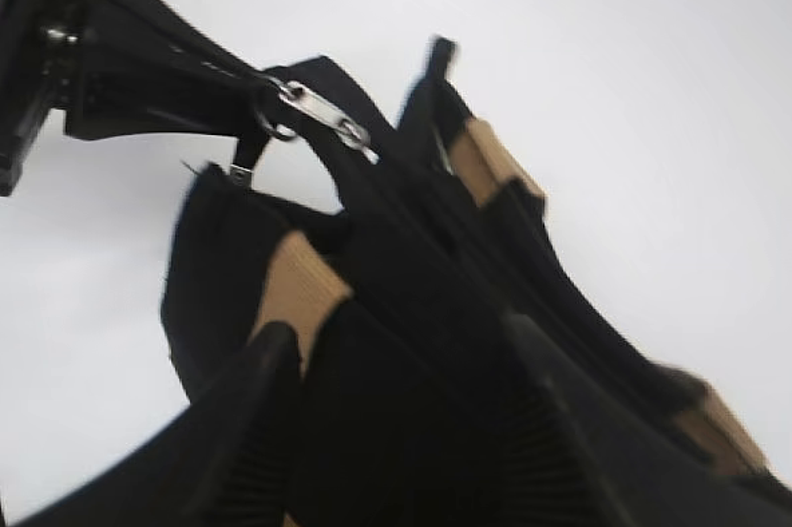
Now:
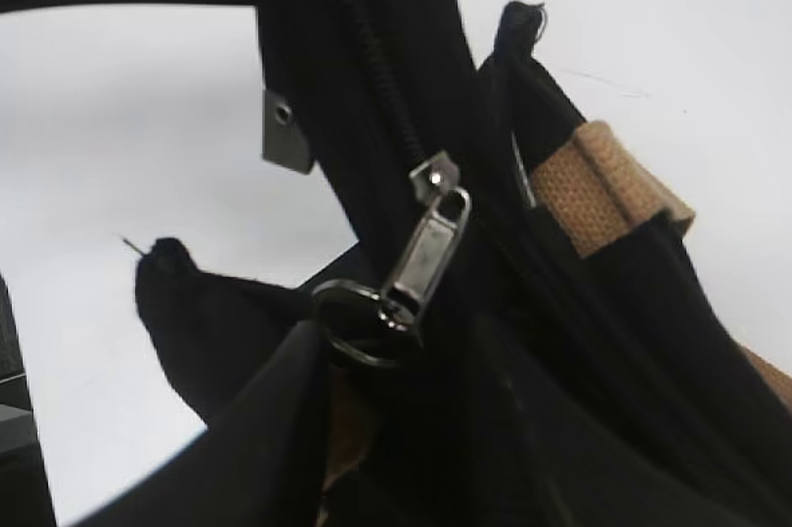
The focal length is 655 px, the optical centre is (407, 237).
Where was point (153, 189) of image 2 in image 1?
[74, 181]
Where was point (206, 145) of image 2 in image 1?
[121, 144]
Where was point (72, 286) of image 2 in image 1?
[3, 264]
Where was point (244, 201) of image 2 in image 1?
[155, 188]
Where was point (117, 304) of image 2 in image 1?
[44, 276]
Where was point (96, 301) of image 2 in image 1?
[25, 275]
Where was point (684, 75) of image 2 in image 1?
[508, 84]
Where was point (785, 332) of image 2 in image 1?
[596, 268]
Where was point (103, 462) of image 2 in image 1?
[35, 407]
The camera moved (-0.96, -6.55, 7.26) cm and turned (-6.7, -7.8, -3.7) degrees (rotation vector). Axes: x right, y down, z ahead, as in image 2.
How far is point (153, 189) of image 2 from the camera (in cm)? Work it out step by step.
Same point in image 1: (74, 181)
Lens distortion: small
Without the rotation = (74, 181) rotated by (6.7, 7.8, 3.7) degrees = (181, 90)
Shift in y = 90 − 189 = -99 px
Pixels from centre = 90 − 237 = -147 px
Depth = (focal length × move down − pixels from centre × move ahead) / shift = (655 × (-6.55) − (-147) × 7.26) / (-99) = (-4290.25 − (-1067.22)) / (-99) = -3223.03 / (-99) = 32.6 cm
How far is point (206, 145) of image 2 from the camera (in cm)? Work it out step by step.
Same point in image 1: (121, 144)
Lens distortion: small
Without the rotation = (121, 144) rotated by (6.7, 7.8, 3.7) degrees = (225, 55)
Shift in y = 55 − 145 = -90 px
Pixels from centre = 55 − 237 = -182 px
Depth = (focal length × move down − pixels from centre × move ahead) / shift = (655 × (-6.55) − (-182) × 7.26) / (-90) = (-4290.25 − (-1321.32)) / (-90) = -2968.93 / (-90) = 33.0 cm
